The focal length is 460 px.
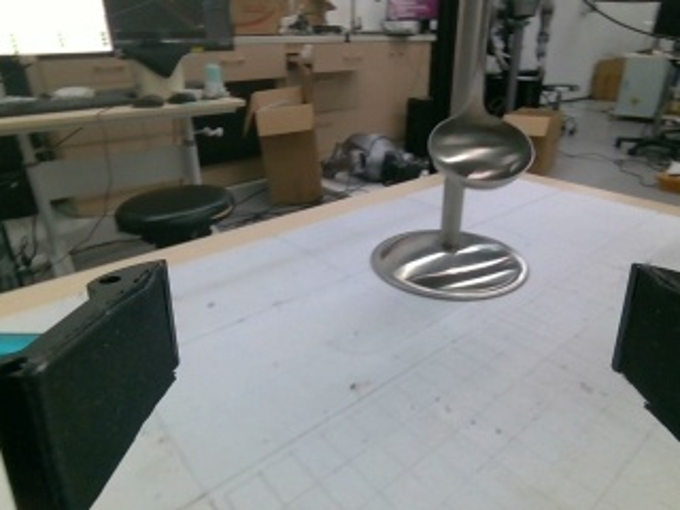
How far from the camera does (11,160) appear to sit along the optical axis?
2.226 metres

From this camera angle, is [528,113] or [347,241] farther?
[528,113]

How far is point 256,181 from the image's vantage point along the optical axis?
9.281 feet

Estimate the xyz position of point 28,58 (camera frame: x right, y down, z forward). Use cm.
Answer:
(-101.4, -64.1, 149.9)

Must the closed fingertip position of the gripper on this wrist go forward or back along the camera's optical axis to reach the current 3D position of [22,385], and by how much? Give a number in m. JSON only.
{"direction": "back", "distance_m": 0.059}

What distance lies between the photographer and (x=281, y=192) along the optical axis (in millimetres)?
2411

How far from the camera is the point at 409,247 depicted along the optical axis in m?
0.457

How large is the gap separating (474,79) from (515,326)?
7.85 inches

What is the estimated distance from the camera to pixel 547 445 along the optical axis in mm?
245

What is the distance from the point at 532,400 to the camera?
0.275 metres

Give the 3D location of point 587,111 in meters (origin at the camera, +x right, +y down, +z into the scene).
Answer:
(2.732, -1.582, 4.994)

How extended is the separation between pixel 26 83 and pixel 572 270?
185.4 centimetres

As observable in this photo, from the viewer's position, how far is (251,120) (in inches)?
99.73

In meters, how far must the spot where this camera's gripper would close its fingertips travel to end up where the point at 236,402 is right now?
0.200

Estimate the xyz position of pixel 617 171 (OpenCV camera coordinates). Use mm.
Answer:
(1829, -554, 2983)

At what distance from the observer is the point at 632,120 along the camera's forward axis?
4.368 metres

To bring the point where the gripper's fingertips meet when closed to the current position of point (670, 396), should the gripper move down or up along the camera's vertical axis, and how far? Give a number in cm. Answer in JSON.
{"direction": "down", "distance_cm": 1.8}

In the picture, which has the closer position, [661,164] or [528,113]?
[528,113]

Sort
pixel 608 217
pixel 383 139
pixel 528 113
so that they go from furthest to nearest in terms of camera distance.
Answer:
1. pixel 528 113
2. pixel 383 139
3. pixel 608 217

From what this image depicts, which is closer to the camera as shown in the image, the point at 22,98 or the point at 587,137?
the point at 22,98

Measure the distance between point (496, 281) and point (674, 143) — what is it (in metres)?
3.778

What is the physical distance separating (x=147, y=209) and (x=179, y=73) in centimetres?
65.1

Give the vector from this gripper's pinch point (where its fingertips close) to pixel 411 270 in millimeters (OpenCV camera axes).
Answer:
(52, 8, 304)

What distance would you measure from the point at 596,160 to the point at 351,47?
6.355 feet

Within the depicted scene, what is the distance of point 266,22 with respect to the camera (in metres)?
2.514

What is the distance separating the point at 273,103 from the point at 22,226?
1.354 m

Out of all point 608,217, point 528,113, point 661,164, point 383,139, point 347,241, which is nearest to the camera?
point 347,241
